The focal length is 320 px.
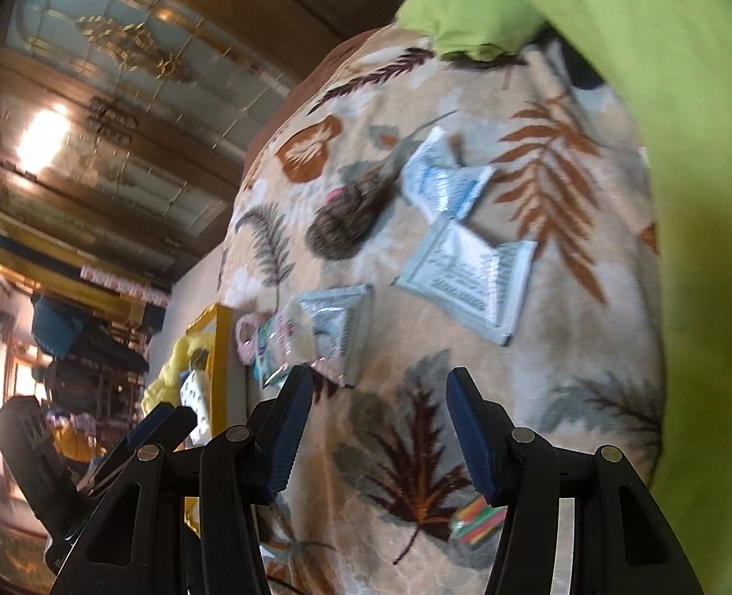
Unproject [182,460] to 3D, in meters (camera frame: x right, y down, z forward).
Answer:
(-0.052, 0.045, 0.069)

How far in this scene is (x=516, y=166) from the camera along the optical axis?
199 millimetres

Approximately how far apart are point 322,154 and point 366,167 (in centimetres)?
8.4

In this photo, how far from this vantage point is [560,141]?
0.576 ft

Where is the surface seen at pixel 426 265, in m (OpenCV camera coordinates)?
(0.040, -0.022, 0.209)

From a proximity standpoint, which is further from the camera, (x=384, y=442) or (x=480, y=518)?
(x=384, y=442)

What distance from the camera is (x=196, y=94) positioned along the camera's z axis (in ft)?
2.820

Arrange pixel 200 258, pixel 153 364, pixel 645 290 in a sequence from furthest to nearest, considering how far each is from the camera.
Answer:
pixel 153 364
pixel 200 258
pixel 645 290

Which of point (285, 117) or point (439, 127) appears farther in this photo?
point (285, 117)

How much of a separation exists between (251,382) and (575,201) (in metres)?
0.354

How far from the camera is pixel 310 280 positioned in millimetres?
310

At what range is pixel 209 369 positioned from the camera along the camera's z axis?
34.4cm

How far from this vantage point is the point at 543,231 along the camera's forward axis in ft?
0.583

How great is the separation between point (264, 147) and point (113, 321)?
2.859 meters

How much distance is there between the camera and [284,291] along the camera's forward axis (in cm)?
34.1

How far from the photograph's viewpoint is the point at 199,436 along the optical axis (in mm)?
286

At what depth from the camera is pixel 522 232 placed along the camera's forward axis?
0.190 m

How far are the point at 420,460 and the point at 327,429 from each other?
0.088m

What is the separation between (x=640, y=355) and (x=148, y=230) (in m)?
2.249

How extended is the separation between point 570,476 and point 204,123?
4.531 ft

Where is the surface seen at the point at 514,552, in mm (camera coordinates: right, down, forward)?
(27, 48, 39)

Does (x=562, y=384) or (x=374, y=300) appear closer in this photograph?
(x=562, y=384)

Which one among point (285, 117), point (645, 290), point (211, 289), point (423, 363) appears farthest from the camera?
point (211, 289)
